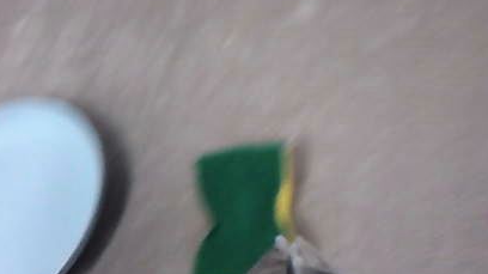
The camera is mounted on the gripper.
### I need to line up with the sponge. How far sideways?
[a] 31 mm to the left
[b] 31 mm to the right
a

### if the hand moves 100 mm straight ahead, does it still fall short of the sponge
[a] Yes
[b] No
a

